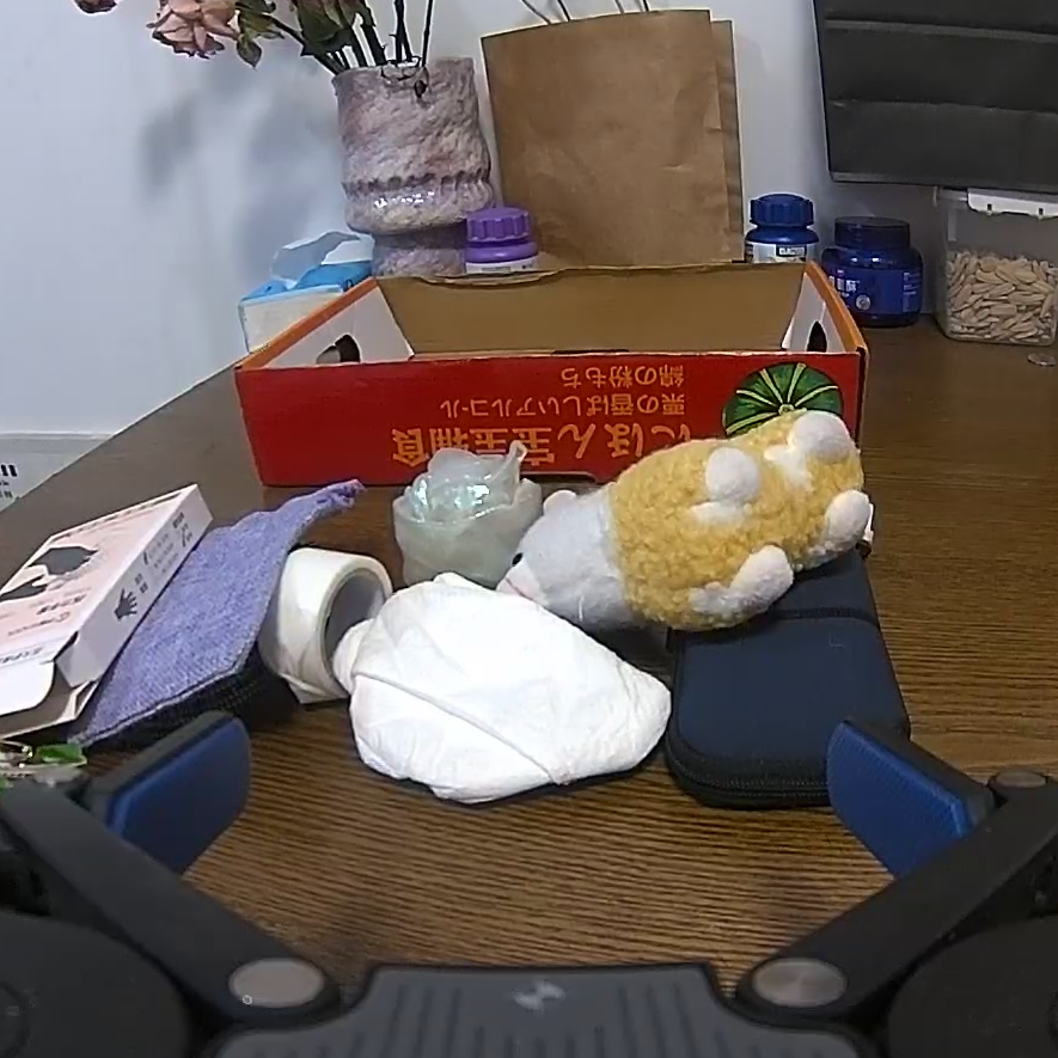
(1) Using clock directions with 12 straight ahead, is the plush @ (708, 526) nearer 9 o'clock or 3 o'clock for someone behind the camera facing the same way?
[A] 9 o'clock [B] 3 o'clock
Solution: [B]
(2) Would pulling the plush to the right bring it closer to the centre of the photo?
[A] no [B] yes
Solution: [A]
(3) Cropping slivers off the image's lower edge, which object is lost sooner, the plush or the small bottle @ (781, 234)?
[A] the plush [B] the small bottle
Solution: [A]
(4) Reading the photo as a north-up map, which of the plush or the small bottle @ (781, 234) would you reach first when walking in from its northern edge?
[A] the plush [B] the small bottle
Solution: [B]
